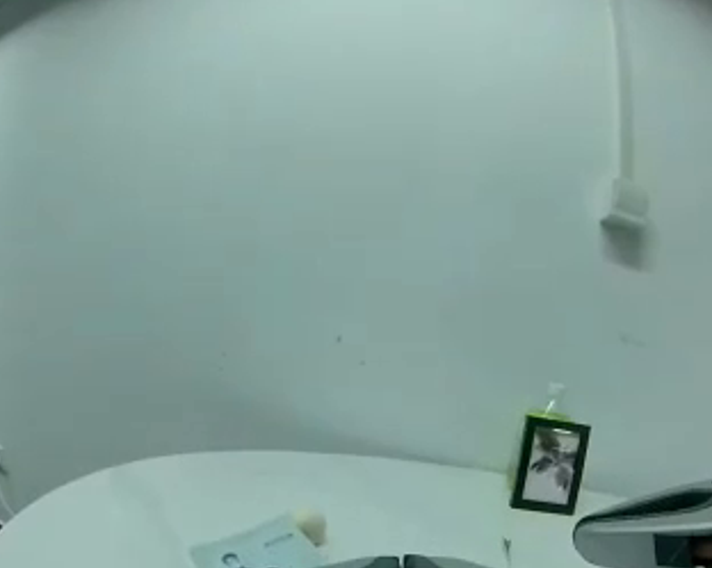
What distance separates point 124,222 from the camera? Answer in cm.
It's roughly 84 centimetres from the lens.

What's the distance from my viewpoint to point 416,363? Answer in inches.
Maybe 26 inches.

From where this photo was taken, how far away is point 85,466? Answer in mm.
About 778 millimetres from the camera.

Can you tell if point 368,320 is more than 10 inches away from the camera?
yes

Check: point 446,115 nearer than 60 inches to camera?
yes

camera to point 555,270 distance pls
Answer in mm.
The depth is 640 millimetres.

